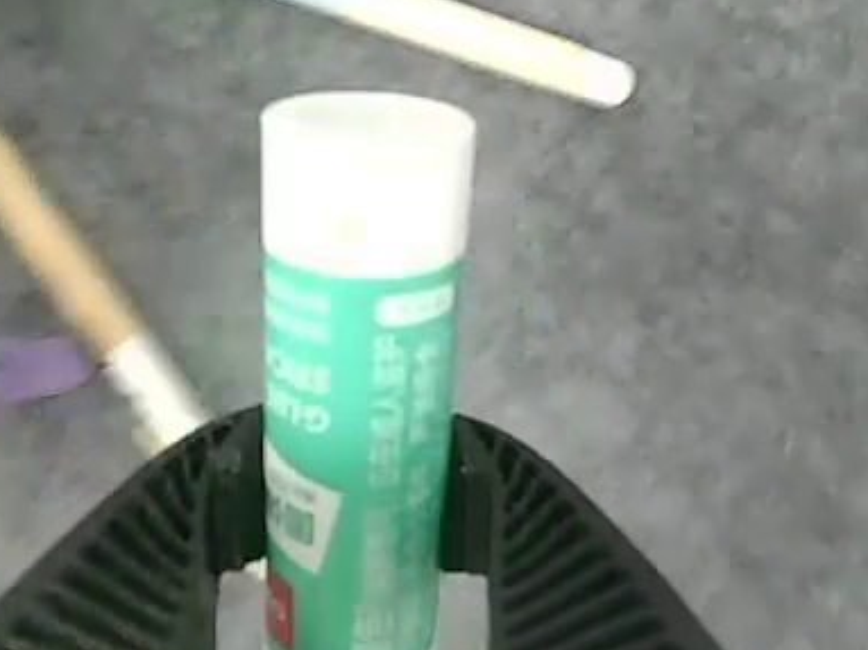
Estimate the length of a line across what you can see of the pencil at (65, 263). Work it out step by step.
True span ~ 1.4 cm
Opposite edges: (40, 281), (90, 246)
Span in the image = sqrt((90 - 40)**2 + (281 - 246)**2) = 61 px
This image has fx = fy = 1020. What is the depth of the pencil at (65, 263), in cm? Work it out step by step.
Distance from the camera = focal length * true span / span in the image = 1020 * 1.4 / 61 = 23.4 cm
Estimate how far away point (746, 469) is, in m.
0.271
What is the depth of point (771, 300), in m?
0.270
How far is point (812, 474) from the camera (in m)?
0.274
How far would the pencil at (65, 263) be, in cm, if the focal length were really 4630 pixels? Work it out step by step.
Distance from the camera = focal length * true span / span in the image = 4630 * 1.4 / 61 = 106.3 cm
